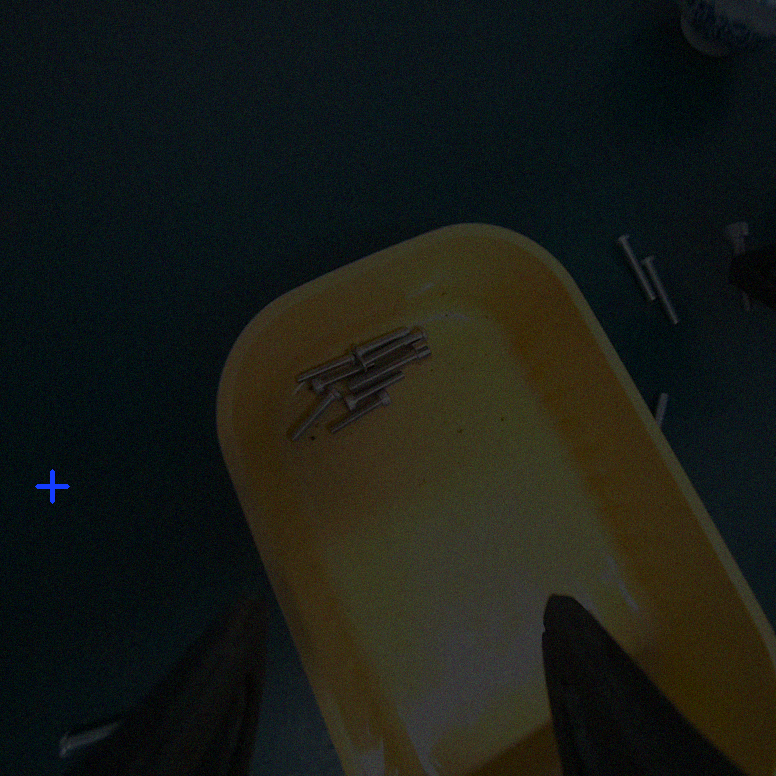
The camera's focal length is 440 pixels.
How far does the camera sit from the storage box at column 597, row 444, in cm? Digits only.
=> 20.9
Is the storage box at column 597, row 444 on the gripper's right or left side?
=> right
